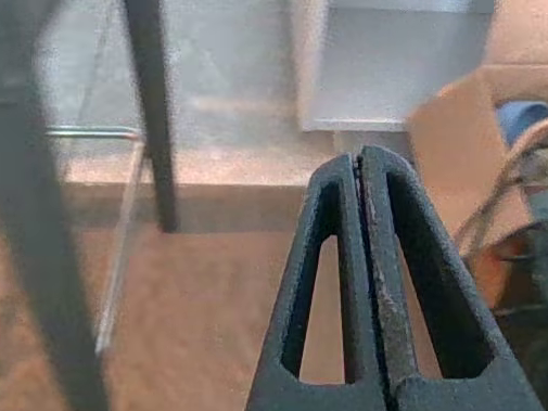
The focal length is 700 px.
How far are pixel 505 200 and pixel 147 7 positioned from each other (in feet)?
1.464

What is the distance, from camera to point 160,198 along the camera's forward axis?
95.0cm

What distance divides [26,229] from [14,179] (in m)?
0.034

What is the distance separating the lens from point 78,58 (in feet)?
4.282

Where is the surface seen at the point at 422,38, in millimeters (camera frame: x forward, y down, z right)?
(1164, -283, 254)

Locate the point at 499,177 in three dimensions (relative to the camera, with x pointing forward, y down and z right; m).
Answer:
(0.768, -0.032, 0.254)

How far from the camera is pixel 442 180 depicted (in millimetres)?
845

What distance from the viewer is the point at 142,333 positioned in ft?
2.915

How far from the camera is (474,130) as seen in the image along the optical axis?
0.858 meters

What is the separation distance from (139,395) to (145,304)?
0.431 ft

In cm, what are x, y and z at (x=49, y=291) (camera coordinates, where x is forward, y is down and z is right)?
(43.1, 5.2, -13.5)

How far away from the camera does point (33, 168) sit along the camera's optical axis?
378 mm

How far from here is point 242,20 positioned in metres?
1.404

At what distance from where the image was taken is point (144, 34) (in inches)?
30.90

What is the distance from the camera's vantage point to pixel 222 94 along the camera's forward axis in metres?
1.231

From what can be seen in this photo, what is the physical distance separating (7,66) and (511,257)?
0.554 metres

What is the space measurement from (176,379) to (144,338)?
71 millimetres
